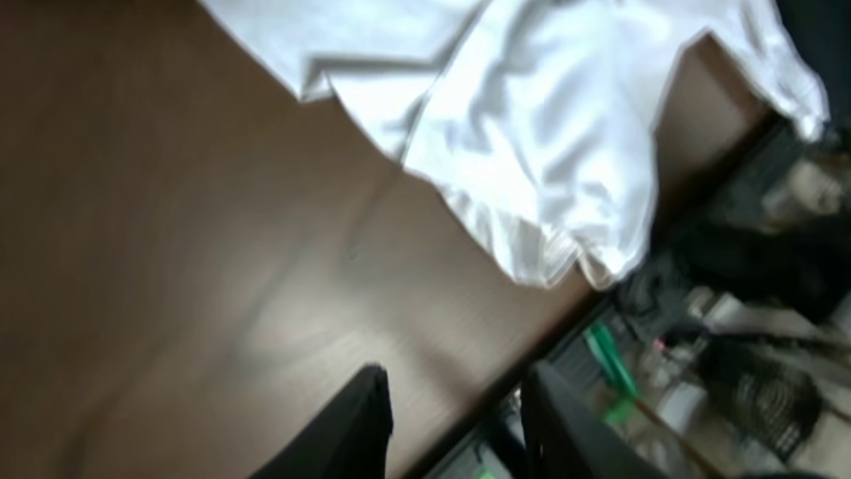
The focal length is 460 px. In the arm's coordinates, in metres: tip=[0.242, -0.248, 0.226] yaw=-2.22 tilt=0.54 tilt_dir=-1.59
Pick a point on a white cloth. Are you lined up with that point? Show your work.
White cloth: at (496, 68)
Where the gripper would land: (298, 226)
Offset right in the image ≈ 0.141 m
Offset up in the image ≈ 0.111 m
Image right, in the arm's axes = (cos(yaw), sin(yaw)) = (cos(-2.22), sin(-2.22)) = (-0.605, -0.797)
Image up, in the arm's axes = (-sin(yaw), cos(yaw)) = (0.797, -0.605)
Move = offset right × image right + offset up × image up = 0.141 × (-0.605, -0.797) + 0.111 × (0.797, -0.605) = (0.003, -0.180) m
New position = tip + move = (0.242, -0.248) + (0.003, -0.180) = (0.245, -0.428) m
Length of the move = √(0.003² + (-0.180)²) = 0.180 m
Lined up (within 0.02 m)? 0.180 ≥ 0.02, so no
